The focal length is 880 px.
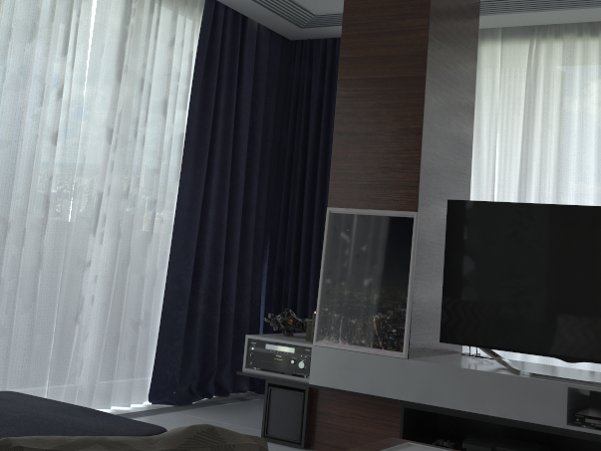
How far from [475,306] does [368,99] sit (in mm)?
1165

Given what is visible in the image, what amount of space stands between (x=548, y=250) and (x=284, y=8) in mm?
2423

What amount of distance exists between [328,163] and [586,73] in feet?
6.03

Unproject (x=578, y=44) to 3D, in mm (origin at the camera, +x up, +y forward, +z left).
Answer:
(1157, 5618, -1773)

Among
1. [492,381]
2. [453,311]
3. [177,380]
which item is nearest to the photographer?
[492,381]

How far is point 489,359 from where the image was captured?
189 inches

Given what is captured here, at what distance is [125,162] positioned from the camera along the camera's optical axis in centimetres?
498

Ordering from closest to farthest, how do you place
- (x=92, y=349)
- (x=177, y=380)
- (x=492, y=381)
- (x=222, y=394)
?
(x=492, y=381), (x=92, y=349), (x=177, y=380), (x=222, y=394)

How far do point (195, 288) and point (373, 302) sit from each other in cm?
161

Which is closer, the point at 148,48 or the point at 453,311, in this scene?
the point at 453,311

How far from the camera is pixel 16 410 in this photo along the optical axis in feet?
9.83

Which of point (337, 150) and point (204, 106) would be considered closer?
point (337, 150)

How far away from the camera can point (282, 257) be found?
6.40m

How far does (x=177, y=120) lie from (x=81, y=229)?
1048 mm

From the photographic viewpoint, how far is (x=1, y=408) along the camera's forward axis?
9.82ft

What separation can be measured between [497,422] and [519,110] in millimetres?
2387

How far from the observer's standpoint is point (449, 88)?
15.6 feet

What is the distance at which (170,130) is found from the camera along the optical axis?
5.35 meters

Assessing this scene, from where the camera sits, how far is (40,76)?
172 inches

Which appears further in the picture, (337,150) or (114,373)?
(114,373)

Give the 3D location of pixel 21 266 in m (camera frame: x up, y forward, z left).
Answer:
(-0.20, 4.35, 1.38)

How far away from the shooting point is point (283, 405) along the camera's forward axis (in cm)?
462

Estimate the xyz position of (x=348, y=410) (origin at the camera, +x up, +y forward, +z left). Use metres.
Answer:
(-0.90, 4.50, -0.23)
